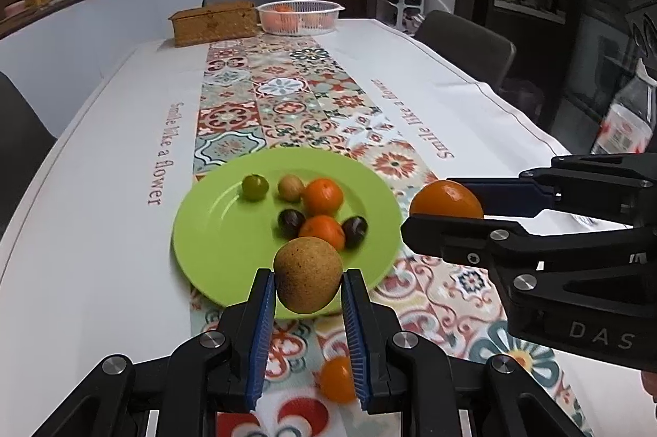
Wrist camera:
Input: After turning the picture upside down, would the tan round fruit at (307,267) end up nearer the top edge than the orange fruit at (443,197)?
Output: yes
Input: Suppose the image were accidentally flipped horizontally. Would the orange fruit at (443,197) then show up to the left or right of the tan round fruit at (307,267)?
Output: left
Input: In a 1x2 grid whose cells are indexed by decreasing x, which cell contains the wicker box at (226,21), column 1 or column 0?
Output: column 1
